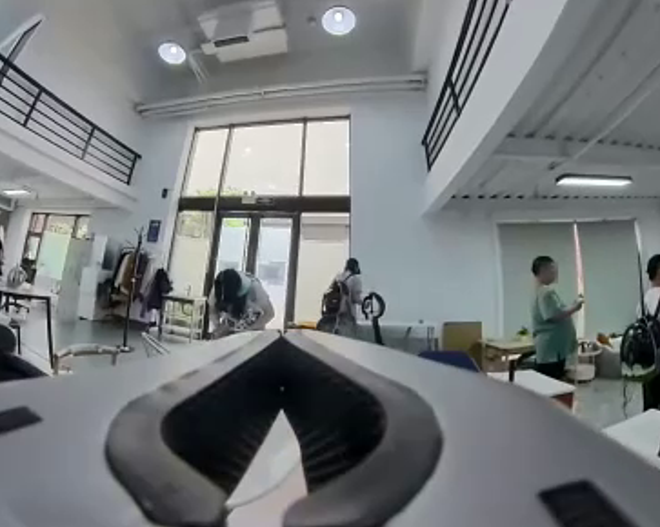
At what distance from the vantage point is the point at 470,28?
2.00 metres

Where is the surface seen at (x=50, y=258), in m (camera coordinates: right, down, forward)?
(-6.766, 0.317, 4.809)

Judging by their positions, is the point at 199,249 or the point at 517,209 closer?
the point at 517,209

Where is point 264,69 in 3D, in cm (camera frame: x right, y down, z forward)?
(-123.5, -380.8, 443.7)

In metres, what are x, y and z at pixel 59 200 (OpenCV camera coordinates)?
(-6.825, -1.202, 4.875)

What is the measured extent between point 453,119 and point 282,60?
3630 mm

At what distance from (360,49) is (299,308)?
16.056 ft

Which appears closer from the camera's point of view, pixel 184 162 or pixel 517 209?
pixel 517 209

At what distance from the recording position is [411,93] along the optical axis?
14.516 feet

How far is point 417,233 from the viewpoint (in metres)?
4.26

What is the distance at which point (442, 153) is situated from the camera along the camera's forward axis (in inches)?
121.85

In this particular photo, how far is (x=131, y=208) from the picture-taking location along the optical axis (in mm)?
4648

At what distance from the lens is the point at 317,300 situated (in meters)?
4.63

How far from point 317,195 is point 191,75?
402.7 centimetres

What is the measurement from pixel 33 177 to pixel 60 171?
144.8cm

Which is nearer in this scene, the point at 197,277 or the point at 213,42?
the point at 213,42

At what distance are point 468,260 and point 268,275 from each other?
3.22 metres

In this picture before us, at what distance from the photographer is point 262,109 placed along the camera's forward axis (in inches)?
180.65

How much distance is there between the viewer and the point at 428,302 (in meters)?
4.14

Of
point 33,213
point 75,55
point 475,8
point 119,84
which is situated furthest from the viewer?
point 33,213

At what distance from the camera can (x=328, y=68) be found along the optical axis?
4.32 meters

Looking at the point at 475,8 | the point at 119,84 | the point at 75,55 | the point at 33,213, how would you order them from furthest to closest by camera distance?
1. the point at 33,213
2. the point at 119,84
3. the point at 75,55
4. the point at 475,8

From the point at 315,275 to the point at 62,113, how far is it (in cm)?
518.3
